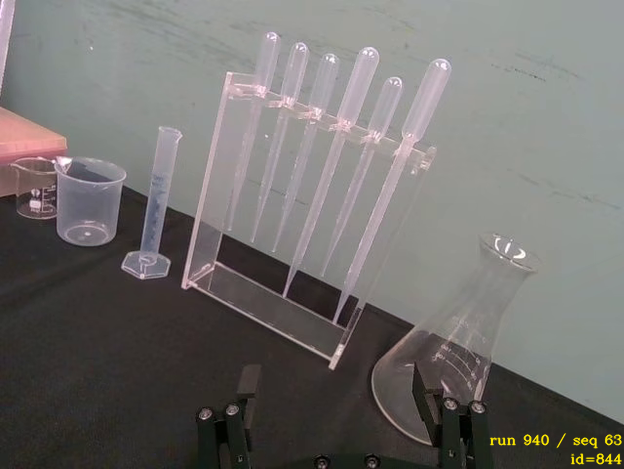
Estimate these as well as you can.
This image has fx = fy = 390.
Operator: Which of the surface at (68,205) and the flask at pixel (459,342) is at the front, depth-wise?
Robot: the flask at pixel (459,342)
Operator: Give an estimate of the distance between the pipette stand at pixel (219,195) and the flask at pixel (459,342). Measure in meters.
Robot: 0.218 m
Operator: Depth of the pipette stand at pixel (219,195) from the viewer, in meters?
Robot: 0.324 m
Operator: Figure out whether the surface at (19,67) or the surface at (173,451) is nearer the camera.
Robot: the surface at (173,451)
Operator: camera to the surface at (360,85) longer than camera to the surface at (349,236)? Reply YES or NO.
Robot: NO
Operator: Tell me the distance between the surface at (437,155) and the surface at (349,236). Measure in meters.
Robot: 0.193 m
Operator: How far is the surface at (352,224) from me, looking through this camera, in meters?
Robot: 0.647 m
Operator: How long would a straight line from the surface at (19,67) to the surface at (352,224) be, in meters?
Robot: 0.787 m
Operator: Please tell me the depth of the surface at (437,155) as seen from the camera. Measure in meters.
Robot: 0.584 m
